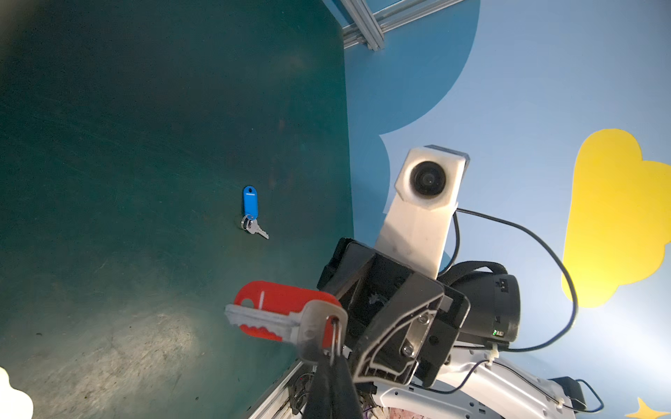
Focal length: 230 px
Would moving right or moving left take the gripper toward the key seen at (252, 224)?
Answer:
left
Is the claw left of the blue tag? (yes/no)
Answer:
no
i'm wondering: would 10 cm forward leave the fingertips short of the key? (yes/no)
Answer:
yes
Does forward motion of 12 cm put the gripper's fingertips on the near side of the point level with the blue tag? (yes/no)
Answer:
yes
